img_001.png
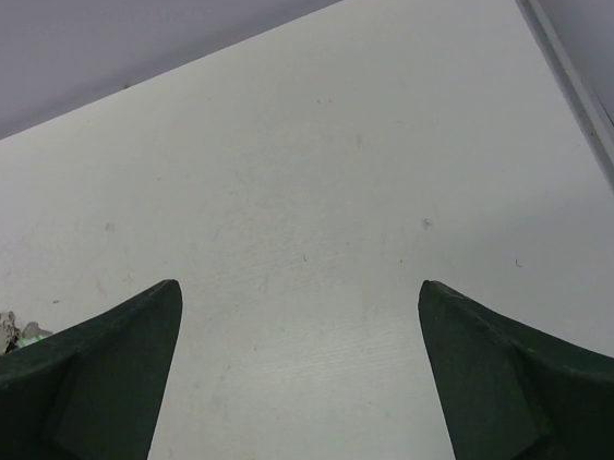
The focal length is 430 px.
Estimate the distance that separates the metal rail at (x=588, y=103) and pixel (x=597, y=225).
about 5.8 inches
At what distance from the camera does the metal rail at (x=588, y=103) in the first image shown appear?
about 18.5 inches
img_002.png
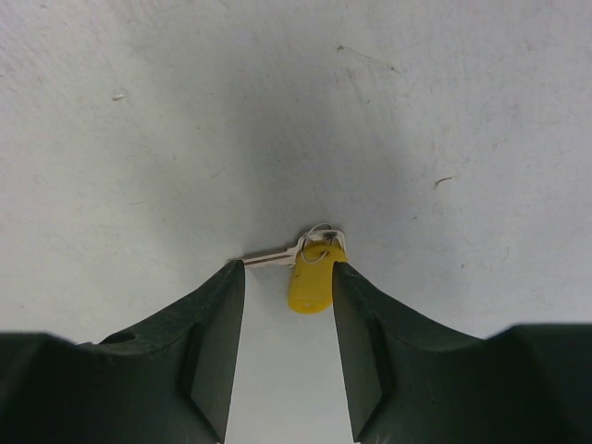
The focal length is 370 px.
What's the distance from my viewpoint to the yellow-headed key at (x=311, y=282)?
about 6.5 inches
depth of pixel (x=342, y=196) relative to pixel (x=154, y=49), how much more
about 1.5 inches
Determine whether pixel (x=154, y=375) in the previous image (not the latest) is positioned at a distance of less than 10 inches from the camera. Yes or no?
yes
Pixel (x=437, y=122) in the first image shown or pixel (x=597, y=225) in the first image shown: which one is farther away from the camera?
pixel (x=437, y=122) in the first image shown
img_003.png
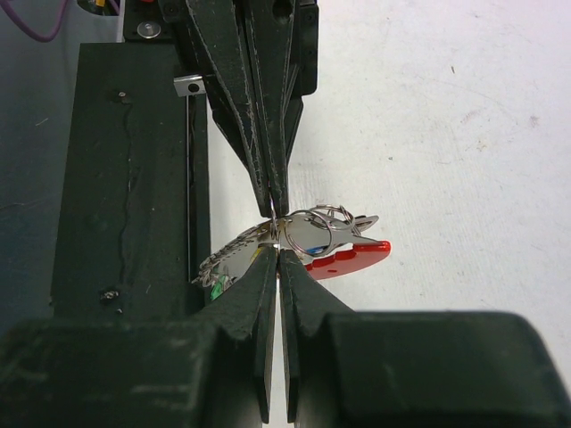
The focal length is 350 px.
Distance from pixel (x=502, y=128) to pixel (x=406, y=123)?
about 5.3 inches
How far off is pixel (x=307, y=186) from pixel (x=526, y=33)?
about 17.4 inches
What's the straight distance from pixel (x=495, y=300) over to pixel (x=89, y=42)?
about 23.1 inches
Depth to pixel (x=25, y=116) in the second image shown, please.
about 4.4 inches
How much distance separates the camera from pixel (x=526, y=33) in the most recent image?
about 21.0 inches
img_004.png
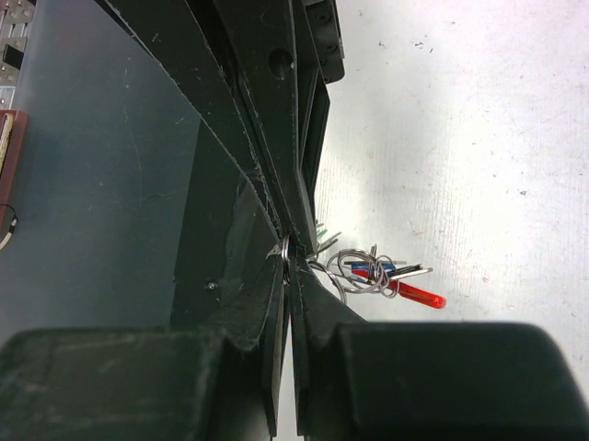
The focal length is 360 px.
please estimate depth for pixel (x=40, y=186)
about 21.7 inches
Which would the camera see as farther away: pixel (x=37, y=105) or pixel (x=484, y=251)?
pixel (x=37, y=105)
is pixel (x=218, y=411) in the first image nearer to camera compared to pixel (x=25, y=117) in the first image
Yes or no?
yes
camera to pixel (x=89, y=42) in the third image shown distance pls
about 18.0 inches
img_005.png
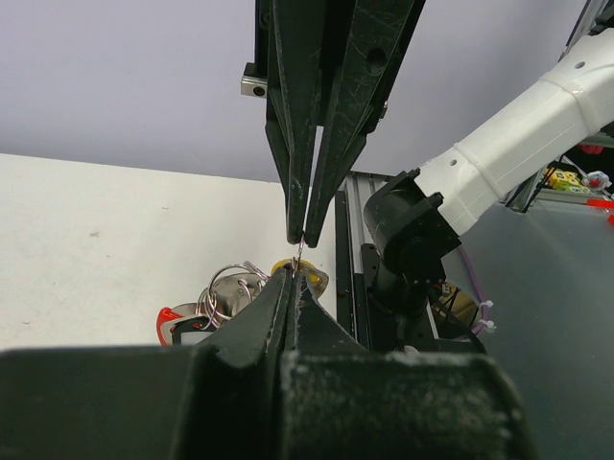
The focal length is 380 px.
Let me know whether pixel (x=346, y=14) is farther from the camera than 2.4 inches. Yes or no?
yes
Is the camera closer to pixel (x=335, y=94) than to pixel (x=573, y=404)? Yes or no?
yes
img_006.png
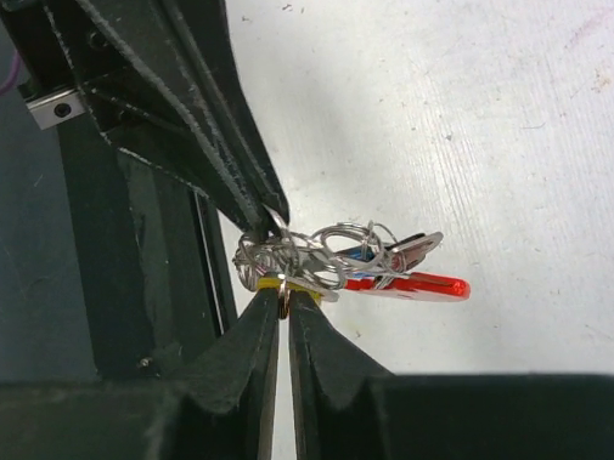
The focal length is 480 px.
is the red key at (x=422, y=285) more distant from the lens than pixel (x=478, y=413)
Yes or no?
yes
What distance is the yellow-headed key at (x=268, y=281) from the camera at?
about 5.7 inches
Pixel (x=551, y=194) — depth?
about 15.8 inches
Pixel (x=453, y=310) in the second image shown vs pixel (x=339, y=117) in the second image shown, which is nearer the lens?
pixel (x=339, y=117) in the second image shown
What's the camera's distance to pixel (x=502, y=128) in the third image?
about 18.3 inches
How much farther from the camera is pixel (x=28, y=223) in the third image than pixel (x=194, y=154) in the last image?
8.3 inches
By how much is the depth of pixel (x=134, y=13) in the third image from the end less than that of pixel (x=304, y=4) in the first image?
21.8 inches
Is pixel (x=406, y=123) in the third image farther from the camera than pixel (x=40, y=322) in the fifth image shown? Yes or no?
yes
